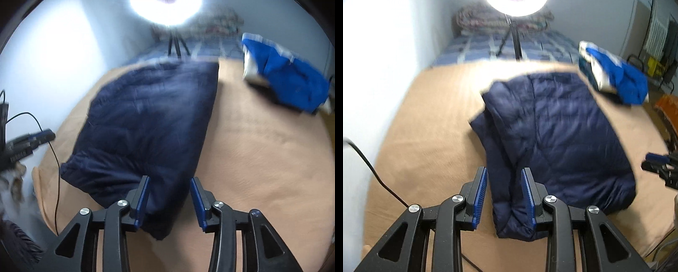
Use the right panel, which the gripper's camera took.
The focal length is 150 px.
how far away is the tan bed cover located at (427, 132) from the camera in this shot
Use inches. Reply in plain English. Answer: The depth is 12.3 in.
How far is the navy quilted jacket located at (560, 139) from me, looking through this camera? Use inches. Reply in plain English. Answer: Roughly 10.2 in from the viewpoint.
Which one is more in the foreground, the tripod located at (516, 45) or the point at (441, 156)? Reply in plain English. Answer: The point at (441, 156), I think.
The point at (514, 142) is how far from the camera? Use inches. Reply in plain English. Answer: Depth: 9.7 in.
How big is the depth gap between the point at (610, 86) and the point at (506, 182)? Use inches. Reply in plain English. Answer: Around 7.1 in, I think.
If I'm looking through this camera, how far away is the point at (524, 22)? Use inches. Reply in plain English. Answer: The point at (524, 22) sits about 32.7 in away.
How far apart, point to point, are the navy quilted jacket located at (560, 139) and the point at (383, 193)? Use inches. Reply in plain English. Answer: Best guess: 15.3 in.
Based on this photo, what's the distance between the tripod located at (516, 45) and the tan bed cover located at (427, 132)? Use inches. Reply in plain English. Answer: Roughly 19.3 in.
